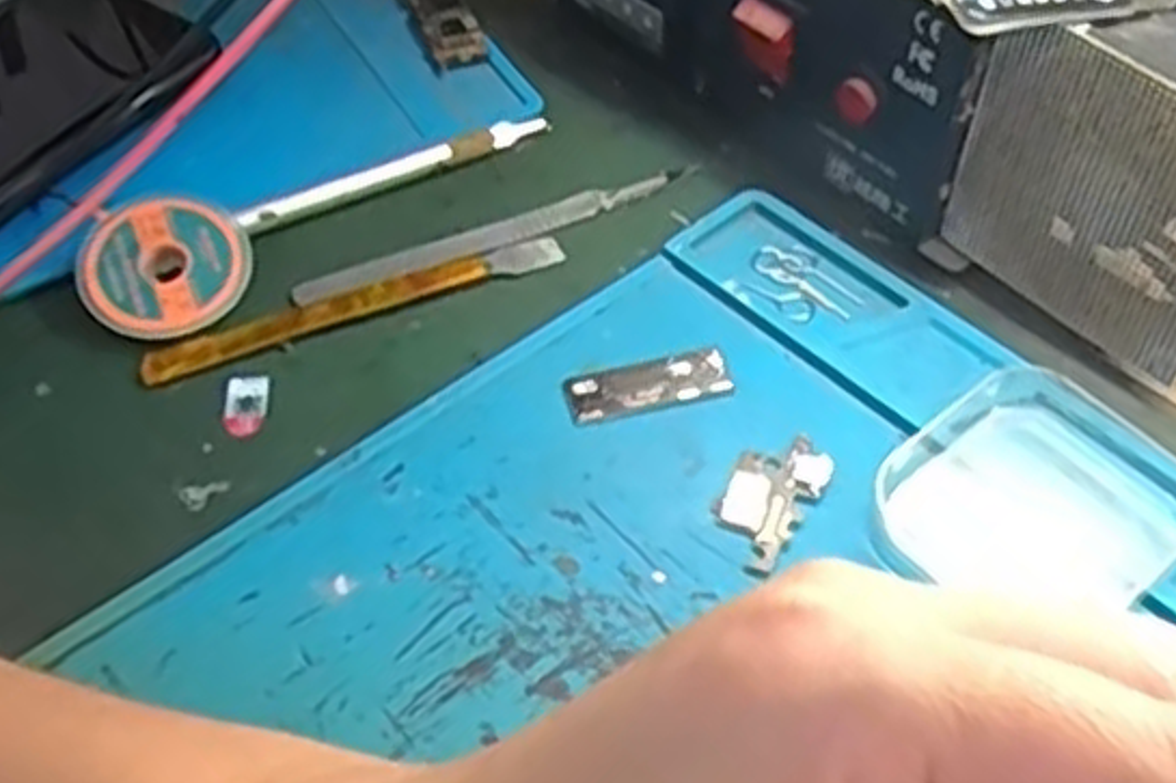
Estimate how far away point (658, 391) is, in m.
0.343
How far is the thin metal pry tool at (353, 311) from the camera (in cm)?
36.4
